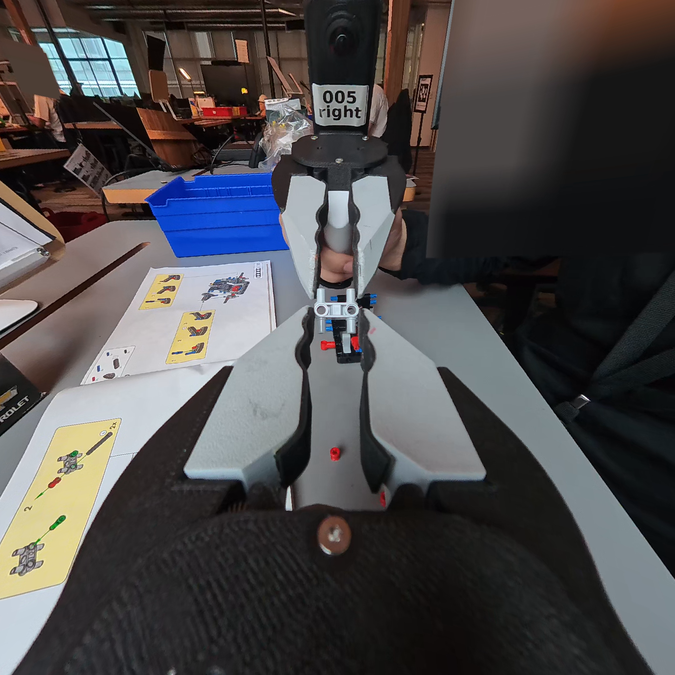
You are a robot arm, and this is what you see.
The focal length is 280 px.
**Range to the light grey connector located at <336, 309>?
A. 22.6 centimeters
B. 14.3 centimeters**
B.

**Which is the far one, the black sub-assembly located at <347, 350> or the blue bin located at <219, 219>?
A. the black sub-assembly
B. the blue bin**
B.

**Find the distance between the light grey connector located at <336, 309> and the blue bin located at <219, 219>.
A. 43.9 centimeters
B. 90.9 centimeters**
A.

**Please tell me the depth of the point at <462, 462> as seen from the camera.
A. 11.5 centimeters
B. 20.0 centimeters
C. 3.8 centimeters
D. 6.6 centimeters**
D.

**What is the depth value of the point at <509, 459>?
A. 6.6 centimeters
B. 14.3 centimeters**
A.

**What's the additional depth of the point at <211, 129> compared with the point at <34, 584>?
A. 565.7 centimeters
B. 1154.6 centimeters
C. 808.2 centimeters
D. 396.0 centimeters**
D.

